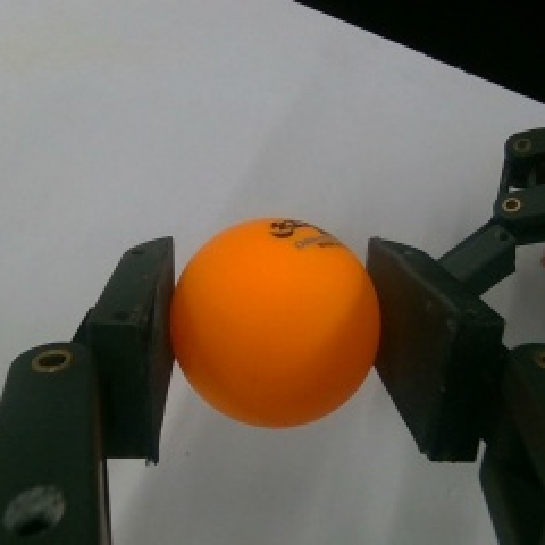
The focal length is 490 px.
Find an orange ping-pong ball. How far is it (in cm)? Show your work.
Pixel: (273, 321)
Edge pixels: (171, 323), (380, 323)
Size in pixels = 380 - 171 = 209 px
True size ≈ 3.8 cm
Distance = focal length × true size / size in pixels = 490 × 3.8 / 209 = 8.9 cm
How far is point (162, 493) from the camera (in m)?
0.144
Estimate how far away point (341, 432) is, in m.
0.164
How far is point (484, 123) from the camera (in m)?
0.272
